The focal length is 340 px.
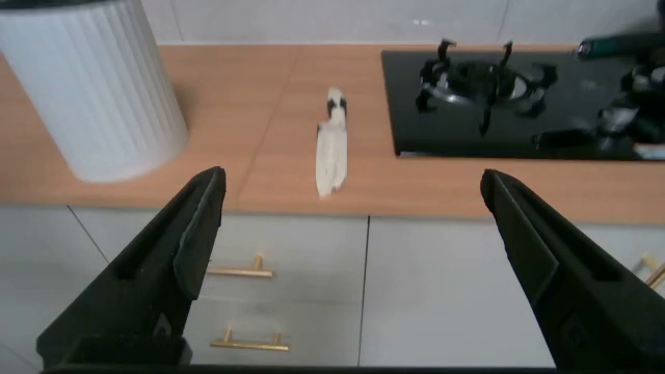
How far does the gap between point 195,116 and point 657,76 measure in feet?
2.616

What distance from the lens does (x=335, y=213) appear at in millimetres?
408

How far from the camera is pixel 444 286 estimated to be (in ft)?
1.821

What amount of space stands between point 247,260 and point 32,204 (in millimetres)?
278

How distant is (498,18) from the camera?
2.681 ft

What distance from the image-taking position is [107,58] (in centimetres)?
35.4

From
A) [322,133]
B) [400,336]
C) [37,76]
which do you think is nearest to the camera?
[37,76]

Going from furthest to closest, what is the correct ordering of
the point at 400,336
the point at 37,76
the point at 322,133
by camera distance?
the point at 400,336, the point at 322,133, the point at 37,76

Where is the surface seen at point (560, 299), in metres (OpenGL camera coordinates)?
(0.060, -0.029, -0.088)

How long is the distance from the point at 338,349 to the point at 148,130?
1.956 ft

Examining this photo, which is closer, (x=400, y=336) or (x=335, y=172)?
(x=335, y=172)

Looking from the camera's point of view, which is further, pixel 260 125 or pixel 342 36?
pixel 342 36

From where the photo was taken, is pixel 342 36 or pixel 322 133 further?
pixel 342 36

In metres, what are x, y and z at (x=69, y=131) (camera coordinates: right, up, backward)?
(-0.291, 0.063, -0.376)

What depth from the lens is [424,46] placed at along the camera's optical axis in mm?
832

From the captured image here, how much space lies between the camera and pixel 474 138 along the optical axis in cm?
49.5

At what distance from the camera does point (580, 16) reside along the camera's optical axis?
2.651 ft

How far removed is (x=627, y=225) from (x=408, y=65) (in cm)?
46.3

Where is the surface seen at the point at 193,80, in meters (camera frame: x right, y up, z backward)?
(-0.270, 0.212, -0.672)

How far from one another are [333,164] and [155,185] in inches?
8.82

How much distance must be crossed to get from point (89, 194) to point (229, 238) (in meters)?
0.177

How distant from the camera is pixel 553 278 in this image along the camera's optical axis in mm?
92

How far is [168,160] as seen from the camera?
46.1 cm
